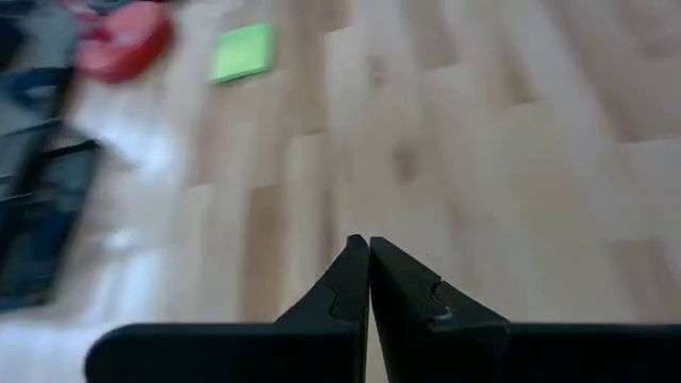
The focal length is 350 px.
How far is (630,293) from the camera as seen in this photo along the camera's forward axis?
209 mm

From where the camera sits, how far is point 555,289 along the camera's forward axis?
0.726 feet

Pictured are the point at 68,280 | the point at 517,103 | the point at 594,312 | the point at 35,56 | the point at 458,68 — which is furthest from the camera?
the point at 35,56

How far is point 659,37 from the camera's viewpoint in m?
0.277

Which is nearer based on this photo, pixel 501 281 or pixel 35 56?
pixel 501 281

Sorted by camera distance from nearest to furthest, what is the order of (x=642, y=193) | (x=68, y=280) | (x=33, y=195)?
(x=642, y=193)
(x=68, y=280)
(x=33, y=195)

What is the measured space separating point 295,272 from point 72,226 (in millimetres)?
282

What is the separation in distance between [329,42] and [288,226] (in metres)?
0.225

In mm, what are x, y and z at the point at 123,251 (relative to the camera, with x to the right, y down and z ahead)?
(-221, 58, 345)

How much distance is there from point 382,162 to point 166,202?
0.229 m

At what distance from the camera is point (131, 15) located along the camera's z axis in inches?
20.20

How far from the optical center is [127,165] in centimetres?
40.3

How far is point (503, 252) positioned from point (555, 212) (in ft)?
0.155

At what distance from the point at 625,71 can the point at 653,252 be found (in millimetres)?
150

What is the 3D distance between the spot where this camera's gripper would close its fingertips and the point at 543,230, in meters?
0.183

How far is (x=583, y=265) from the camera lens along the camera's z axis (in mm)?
223

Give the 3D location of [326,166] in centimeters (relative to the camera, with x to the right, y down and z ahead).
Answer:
(-1.5, -2.6, 31.8)

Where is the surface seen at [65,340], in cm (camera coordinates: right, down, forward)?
(-25.8, 13.6, 31.7)

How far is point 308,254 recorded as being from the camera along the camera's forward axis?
28.4cm

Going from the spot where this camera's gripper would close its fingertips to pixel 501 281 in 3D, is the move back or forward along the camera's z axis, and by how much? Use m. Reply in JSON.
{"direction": "forward", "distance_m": 0.123}

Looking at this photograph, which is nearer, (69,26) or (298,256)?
(298,256)

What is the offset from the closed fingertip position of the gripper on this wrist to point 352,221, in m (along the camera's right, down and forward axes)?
(-0.002, 0.003, 0.176)

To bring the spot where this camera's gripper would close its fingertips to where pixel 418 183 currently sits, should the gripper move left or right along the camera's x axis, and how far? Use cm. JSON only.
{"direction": "right", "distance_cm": 5.2}

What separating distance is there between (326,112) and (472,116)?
140 millimetres

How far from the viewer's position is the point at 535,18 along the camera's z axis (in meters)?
0.323

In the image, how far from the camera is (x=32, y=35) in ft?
1.889

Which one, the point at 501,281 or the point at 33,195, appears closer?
the point at 501,281
